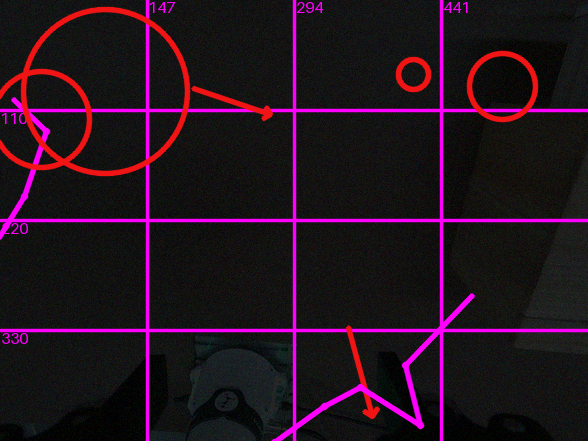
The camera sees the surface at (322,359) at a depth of 66 cm.
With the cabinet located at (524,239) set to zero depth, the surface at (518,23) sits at 6 cm.
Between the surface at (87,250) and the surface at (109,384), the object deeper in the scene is the surface at (109,384).
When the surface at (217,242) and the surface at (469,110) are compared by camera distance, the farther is the surface at (217,242).
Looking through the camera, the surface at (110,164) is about 54 cm away.
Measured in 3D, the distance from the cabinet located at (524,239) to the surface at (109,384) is 75 cm.
